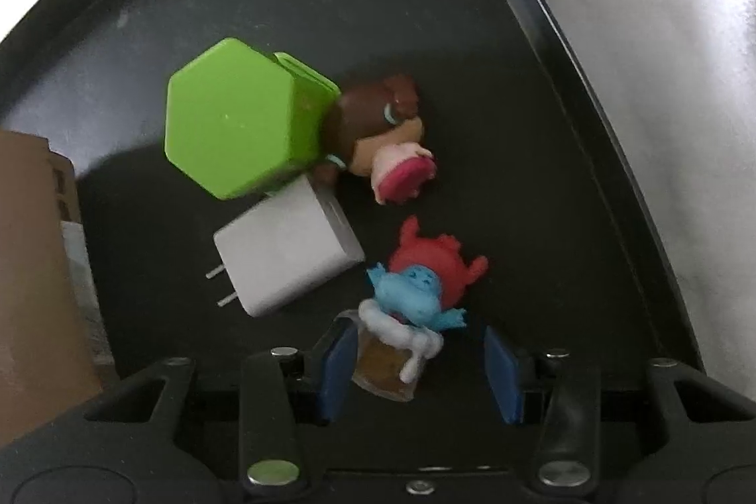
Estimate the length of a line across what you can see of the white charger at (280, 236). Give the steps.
Real size: about 3.6 cm
Opposite edges: (261, 201), (310, 290)
Size in pixels = sqrt((310 - 261)^2 + (290 - 201)^2) = 102 px
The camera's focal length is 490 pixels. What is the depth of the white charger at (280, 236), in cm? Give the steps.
Distance from the camera = focal length * real size / size in pixels = 490 * 3.6 / 102 = 17.3 cm
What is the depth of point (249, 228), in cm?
17.0
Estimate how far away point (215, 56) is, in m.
0.140
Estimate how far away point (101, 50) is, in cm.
22.8
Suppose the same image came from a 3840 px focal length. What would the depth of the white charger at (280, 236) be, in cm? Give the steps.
Distance from the camera = focal length * real size / size in pixels = 3840 * 3.6 / 102 = 135.5 cm
